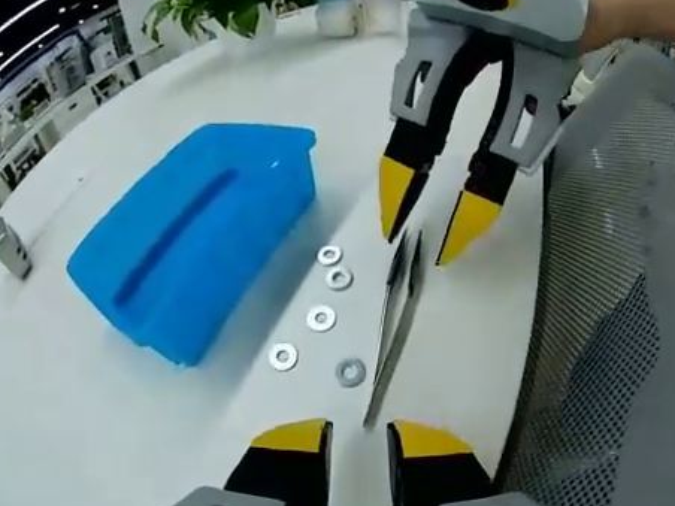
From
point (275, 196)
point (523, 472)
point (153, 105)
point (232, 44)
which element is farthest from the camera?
point (232, 44)

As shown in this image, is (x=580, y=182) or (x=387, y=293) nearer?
(x=387, y=293)

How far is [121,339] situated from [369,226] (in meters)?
0.194

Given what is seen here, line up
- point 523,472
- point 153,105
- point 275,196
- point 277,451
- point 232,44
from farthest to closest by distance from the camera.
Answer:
point 232,44, point 153,105, point 275,196, point 523,472, point 277,451

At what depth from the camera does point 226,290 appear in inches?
6.65

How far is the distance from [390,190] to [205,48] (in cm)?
108.1

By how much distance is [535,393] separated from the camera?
5.95 inches

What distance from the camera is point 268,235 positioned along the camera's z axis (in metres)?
0.193

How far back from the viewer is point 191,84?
1.757ft

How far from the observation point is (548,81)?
100mm

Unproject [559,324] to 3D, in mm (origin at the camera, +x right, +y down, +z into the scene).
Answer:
(144, 46, 166)

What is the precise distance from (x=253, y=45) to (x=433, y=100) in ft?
2.131

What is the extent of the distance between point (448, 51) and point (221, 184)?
0.690 feet

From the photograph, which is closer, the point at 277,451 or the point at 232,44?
the point at 277,451

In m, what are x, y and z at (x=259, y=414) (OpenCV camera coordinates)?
(-0.041, 0.080, 0.141)

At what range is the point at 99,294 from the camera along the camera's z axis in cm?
14.0

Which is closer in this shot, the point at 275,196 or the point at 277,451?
the point at 277,451

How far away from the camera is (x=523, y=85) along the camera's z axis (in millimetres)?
107

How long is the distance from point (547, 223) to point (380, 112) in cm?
20.4

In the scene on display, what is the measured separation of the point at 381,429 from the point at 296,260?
0.114m

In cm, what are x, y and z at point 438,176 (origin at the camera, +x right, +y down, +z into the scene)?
(7.9, -6.1, 23.5)

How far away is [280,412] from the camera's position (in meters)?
0.141

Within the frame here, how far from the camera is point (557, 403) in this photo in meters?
0.130
